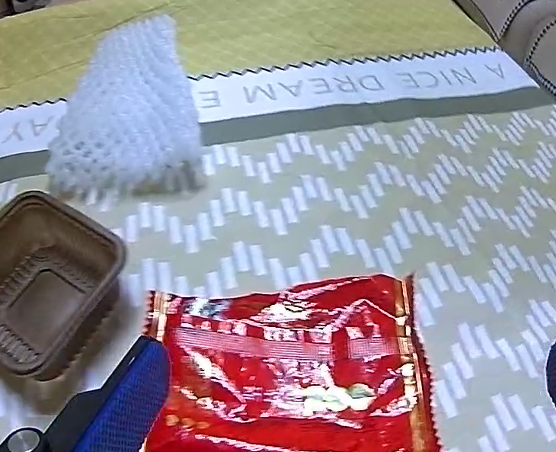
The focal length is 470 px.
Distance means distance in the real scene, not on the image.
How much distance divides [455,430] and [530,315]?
6.8 cm

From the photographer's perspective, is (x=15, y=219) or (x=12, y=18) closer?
(x=15, y=219)

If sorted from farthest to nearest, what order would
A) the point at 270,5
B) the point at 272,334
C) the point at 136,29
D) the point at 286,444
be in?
1. the point at 270,5
2. the point at 136,29
3. the point at 272,334
4. the point at 286,444

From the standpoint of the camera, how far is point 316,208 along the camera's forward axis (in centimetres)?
22.4

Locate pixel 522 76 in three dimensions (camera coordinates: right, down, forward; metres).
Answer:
(0.188, -0.118, 0.317)

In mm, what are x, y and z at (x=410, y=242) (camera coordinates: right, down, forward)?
(61, 8, 212)

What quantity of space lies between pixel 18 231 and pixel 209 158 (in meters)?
0.106

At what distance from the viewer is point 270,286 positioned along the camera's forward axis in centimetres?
19.4

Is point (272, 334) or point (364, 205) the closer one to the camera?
point (272, 334)

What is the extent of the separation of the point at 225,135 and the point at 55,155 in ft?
0.310

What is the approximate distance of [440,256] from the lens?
20.7 centimetres

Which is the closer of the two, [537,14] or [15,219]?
[15,219]

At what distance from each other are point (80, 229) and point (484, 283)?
0.577ft

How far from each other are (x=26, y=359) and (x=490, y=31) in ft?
5.783

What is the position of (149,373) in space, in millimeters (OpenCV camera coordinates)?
(-31, 35, 105)

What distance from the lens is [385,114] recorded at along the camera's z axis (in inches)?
10.93

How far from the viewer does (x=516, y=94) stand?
303 millimetres

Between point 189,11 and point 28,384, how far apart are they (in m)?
0.283

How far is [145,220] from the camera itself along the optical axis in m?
0.214

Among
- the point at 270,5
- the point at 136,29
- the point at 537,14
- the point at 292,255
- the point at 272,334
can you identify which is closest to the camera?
the point at 272,334

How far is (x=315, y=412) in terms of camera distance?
153mm

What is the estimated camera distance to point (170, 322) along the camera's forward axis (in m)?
0.176

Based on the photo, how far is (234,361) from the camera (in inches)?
6.54
